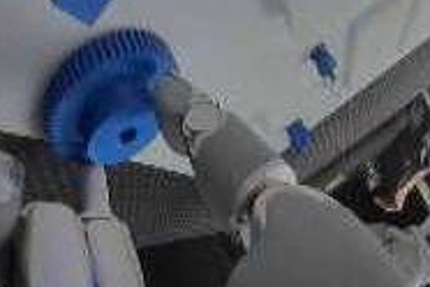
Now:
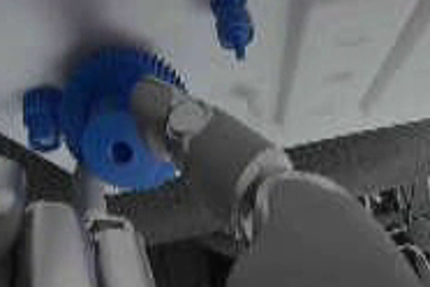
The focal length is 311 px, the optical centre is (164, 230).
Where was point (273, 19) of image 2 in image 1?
[339, 41]
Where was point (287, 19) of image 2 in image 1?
[346, 37]
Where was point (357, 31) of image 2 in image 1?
[385, 22]
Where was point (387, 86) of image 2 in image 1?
[410, 29]
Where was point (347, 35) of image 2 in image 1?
[380, 27]
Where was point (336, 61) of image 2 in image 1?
[376, 39]
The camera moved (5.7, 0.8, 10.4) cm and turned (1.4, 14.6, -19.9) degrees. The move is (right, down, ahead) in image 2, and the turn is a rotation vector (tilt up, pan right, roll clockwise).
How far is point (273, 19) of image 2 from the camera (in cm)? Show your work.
Same point in image 1: (339, 41)
Lens distortion: too large to triangulate
Depth ≈ 11.7 cm
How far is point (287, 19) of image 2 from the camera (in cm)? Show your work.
Same point in image 1: (346, 37)
Lens distortion: too large to triangulate
Depth ≈ 11.6 cm
